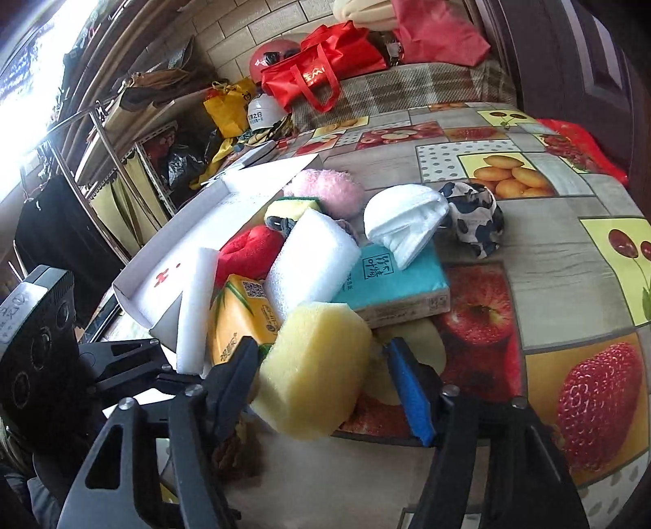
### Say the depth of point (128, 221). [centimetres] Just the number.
125.5

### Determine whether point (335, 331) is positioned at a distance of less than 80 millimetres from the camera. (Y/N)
N

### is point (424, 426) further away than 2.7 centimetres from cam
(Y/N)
Y

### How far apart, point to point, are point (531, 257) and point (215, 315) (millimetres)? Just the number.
232

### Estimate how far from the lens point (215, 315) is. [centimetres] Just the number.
15.9

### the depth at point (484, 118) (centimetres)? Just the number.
34.7

